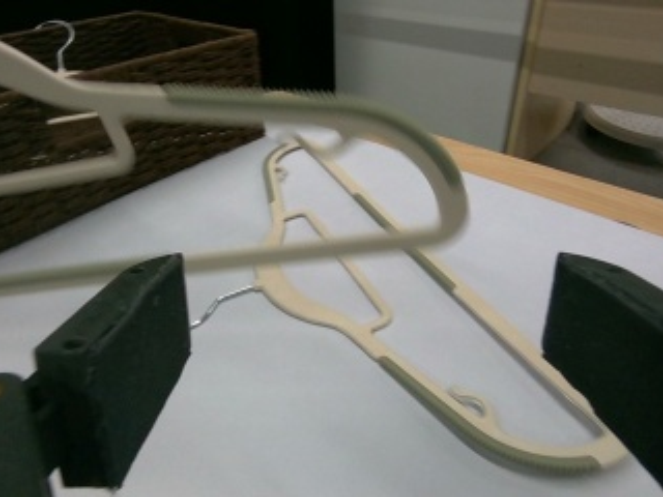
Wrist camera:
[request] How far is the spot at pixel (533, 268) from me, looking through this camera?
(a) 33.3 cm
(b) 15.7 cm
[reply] (a)
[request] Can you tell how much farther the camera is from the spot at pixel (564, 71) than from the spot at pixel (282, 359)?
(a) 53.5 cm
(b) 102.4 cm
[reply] (b)
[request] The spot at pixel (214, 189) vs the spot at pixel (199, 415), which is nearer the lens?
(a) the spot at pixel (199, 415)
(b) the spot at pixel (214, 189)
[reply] (a)
